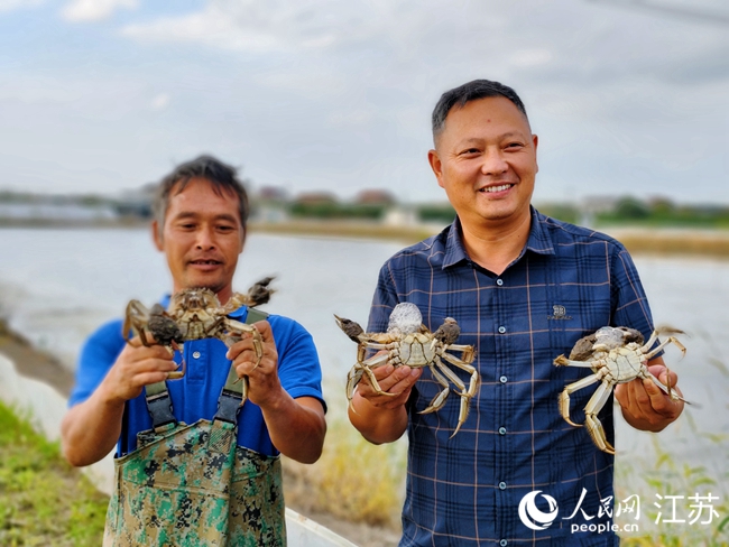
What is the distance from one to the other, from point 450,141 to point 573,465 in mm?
1566

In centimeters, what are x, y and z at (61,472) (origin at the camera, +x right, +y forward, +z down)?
(-323, 791, 212)

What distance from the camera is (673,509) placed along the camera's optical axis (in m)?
5.30

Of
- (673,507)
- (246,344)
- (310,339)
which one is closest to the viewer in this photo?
(246,344)

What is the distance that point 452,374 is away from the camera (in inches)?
136

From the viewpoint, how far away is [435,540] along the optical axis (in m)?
3.30

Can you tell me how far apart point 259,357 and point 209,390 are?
18.8 inches

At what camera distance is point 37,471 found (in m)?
7.86

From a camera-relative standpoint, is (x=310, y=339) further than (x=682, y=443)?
No

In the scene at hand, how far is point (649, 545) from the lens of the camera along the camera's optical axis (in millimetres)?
5090

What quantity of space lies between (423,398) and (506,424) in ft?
1.36

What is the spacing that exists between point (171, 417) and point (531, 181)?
6.33ft

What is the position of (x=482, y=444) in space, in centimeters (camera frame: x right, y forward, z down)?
(52, 328, 75)

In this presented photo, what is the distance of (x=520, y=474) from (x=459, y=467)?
0.27m

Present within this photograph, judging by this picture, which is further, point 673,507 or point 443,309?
point 673,507

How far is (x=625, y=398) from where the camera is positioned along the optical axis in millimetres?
3303

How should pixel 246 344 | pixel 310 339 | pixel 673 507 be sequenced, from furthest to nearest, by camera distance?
pixel 673 507 > pixel 310 339 > pixel 246 344

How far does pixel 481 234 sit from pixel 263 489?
1.55 meters

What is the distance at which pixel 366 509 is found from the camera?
274 inches

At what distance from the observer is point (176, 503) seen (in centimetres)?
326

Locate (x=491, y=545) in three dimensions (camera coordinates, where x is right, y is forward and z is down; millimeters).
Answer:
(552, 3227, 1180)

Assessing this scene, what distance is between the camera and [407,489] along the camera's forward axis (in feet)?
11.6
